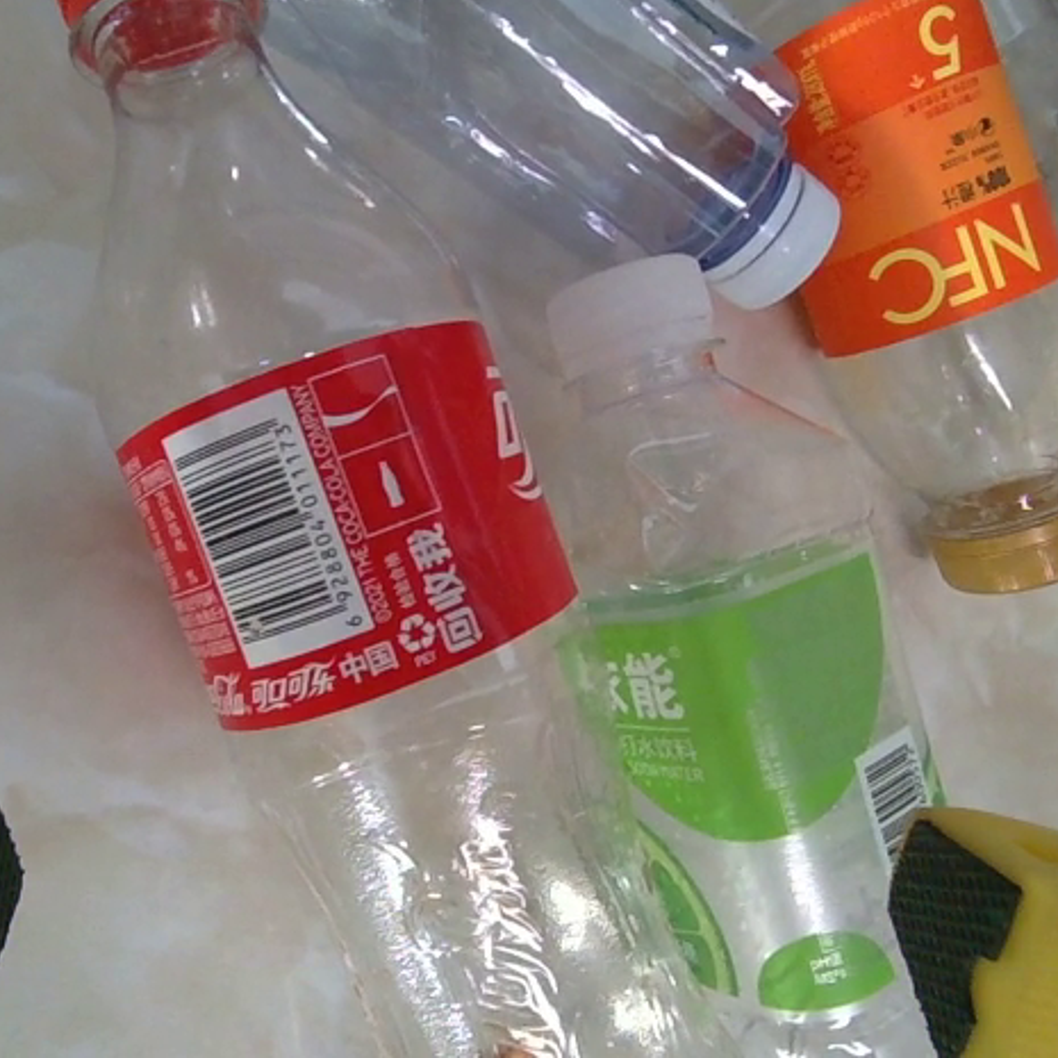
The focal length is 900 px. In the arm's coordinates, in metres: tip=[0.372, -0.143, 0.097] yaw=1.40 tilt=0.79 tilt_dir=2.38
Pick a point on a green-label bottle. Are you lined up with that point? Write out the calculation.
Green-label bottle: pixel (733, 695)
Going straight down, the gripper lands at: (344, 810)
Gap right in the image: about 0.068 m
Gap up in the image: about 0.015 m
Image right, in the arm's axes = (cos(yaw), sin(yaw)) = (cos(1.40), sin(1.40)) = (0.170, 0.985)
Image up, in the arm's axes = (-sin(yaw), cos(yaw)) = (-0.985, 0.170)
Move = gap right * image right + gap up * image up = 0.068 * (0.170, 0.985) + 0.015 * (-0.985, 0.170) = (-0.003, 0.070) m
New position = tip + move = (0.372, -0.143) + (-0.003, 0.070) = (0.369, -0.073) m
Length of the move = sqrt((-0.003)^2 + 0.070^2) = 0.070 m
Lined up (within 0.02 m)? 0.070 >= 0.02, so no
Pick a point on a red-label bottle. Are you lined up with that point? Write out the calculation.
Red-label bottle: pixel (335, 524)
Going straight down, the gripper lands at: (344, 810)
Gap right in the image: about -0.005 m
Gap up in the image: about 0.038 m
Image right, in the arm's axes = (cos(yaw), sin(yaw)) = (cos(1.40), sin(1.40)) = (0.170, 0.985)
Image up, in the arm's axes = (-sin(yaw), cos(yaw)) = (-0.985, 0.170)
Move = gap right * image right + gap up * image up = -0.005 * (0.170, 0.985) + 0.038 * (-0.985, 0.170) = (-0.038, 0.002) m
New position = tip + move = (0.372, -0.143) + (-0.038, 0.002) = (0.334, -0.141) m
Length of the move = sqrt((-0.038)^2 + 0.002^2) = 0.038 m
Lined up (within 0.02 m)? 0.038 >= 0.02, so no
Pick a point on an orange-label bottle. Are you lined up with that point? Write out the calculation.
Orange-label bottle: pixel (927, 240)
Going straight down, the gripper lands at: (344, 810)
Gap right in the image: about 0.138 m
Gap up in the image: about 0.116 m
Image right, in the arm's axes = (cos(yaw), sin(yaw)) = (cos(1.40), sin(1.40)) = (0.170, 0.985)
Image up, in the arm's axes = (-sin(yaw), cos(yaw)) = (-0.985, 0.170)
Move = gap right * image right + gap up * image up = 0.138 * (0.170, 0.985) + 0.116 * (-0.985, 0.170) = (-0.091, 0.156) m
New position = tip + move = (0.372, -0.143) + (-0.091, 0.156) = (0.281, 0.013) m
Length of the move = sqrt((-0.091)^2 + 0.156^2) = 0.181 m
Lined up (within 0.02 m)? 0.181 >= 0.02, so no
